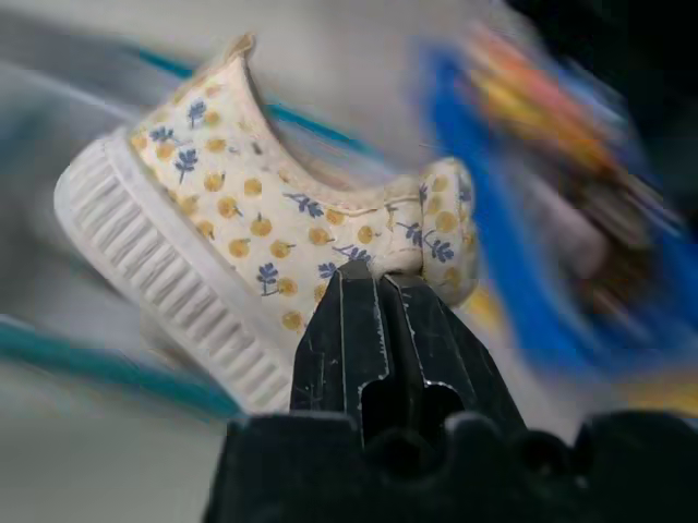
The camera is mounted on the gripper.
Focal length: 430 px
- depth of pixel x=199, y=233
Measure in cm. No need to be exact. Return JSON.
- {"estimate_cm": 12}
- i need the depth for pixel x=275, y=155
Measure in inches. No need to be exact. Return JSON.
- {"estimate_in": 5}
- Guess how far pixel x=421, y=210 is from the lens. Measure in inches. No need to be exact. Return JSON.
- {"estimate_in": 4}
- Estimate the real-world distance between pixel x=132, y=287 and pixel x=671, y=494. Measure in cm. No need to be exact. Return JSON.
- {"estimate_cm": 12}
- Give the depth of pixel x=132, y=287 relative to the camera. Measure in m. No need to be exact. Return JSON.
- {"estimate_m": 0.12}
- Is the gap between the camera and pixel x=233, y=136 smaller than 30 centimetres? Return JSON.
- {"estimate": true}
